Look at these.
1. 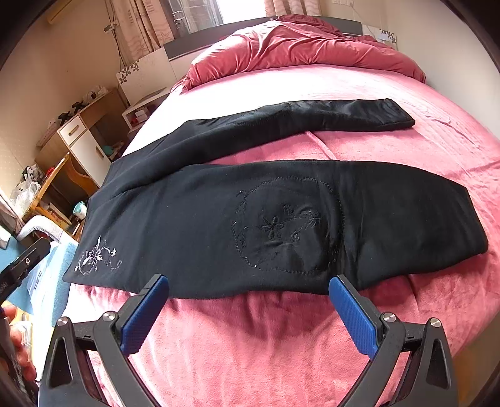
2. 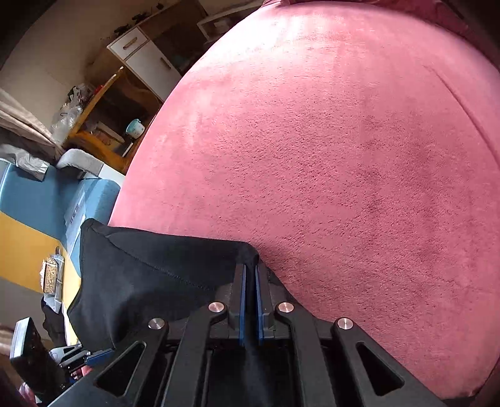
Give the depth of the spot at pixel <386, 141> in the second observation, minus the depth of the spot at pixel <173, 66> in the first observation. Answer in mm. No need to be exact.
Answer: -1120 millimeters
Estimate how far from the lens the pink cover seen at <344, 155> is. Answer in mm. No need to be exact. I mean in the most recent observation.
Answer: 152 millimeters
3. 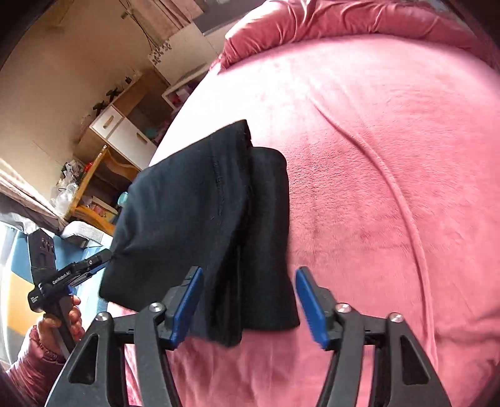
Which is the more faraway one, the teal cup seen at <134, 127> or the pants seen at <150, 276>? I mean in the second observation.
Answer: the teal cup
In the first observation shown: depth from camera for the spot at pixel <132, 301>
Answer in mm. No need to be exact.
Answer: 79 millimeters
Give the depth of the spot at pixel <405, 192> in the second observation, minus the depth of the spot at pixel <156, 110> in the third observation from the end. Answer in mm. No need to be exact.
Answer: -699 millimeters
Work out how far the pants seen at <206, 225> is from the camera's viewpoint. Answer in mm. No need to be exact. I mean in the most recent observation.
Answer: 171 millimeters
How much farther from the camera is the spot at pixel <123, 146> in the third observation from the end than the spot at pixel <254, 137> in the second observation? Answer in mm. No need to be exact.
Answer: 1432 millimeters
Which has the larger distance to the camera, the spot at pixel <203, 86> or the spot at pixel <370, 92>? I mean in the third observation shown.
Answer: the spot at pixel <203, 86>
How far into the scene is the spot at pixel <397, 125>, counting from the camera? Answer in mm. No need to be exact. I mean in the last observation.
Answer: 188 millimeters
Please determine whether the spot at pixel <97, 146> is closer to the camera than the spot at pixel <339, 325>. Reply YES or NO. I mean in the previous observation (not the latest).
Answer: NO
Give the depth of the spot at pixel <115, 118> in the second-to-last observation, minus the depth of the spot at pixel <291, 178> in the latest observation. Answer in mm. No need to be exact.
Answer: 797 millimeters
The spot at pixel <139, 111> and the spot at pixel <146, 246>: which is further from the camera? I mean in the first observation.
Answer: the spot at pixel <139, 111>
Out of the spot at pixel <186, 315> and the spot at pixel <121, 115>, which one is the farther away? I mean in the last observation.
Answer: the spot at pixel <121, 115>
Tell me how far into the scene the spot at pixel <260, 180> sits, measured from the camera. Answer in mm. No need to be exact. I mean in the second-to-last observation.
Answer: 177 millimeters
